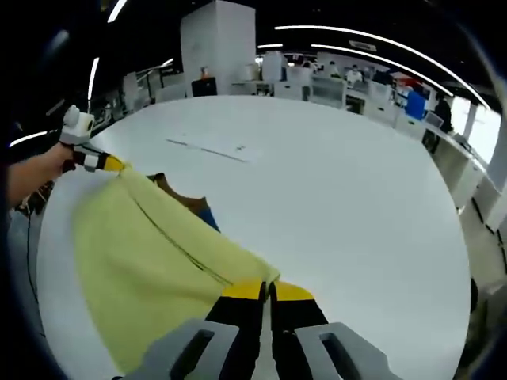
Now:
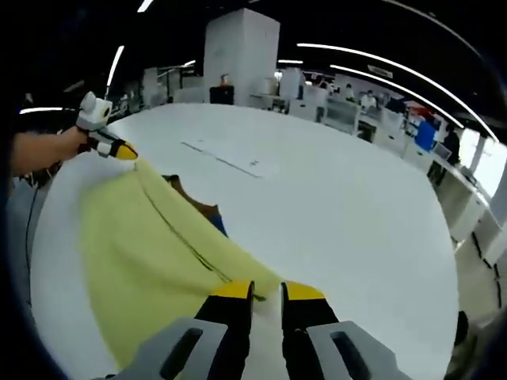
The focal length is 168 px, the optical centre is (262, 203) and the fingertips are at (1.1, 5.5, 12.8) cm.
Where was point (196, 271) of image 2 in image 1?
[188, 272]
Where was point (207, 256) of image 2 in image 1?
[197, 255]
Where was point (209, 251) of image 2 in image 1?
[199, 250]
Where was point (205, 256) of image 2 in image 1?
[195, 255]
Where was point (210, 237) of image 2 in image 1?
[200, 233]
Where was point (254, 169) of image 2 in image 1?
[241, 154]
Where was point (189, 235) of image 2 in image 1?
[179, 236]
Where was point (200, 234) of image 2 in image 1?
[189, 232]
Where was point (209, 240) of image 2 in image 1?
[199, 237]
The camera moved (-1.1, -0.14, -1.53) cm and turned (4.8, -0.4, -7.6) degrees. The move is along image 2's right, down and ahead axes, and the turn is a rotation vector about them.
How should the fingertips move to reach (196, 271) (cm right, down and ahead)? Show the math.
Same point in image 1: (188, 272)
Lens distortion: too large to triangulate
Estimated depth ≈ 14.4 cm
Right of the camera ≈ -6.3 cm
Down from the camera ≈ 6.5 cm
From the fingertips = (right, down, depth) - fingertips = (-6.3, 6.5, 14.4) - (1.1, 5.5, 12.8) = (-7.4, 1.0, 1.6) cm
If I closed now, would that point be between the fingertips? no
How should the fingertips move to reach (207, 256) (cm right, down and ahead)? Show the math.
Same point in image 1: (197, 255)
Lens distortion: too large to triangulate
Estimated depth ≈ 15.8 cm
Right of the camera ≈ -5.6 cm
Down from the camera ≈ 5.3 cm
From the fingertips = (right, down, depth) - fingertips = (-5.6, 5.3, 15.8) - (1.1, 5.5, 12.8) = (-6.7, -0.2, 3.0) cm
If I closed now, would that point be between the fingertips? no
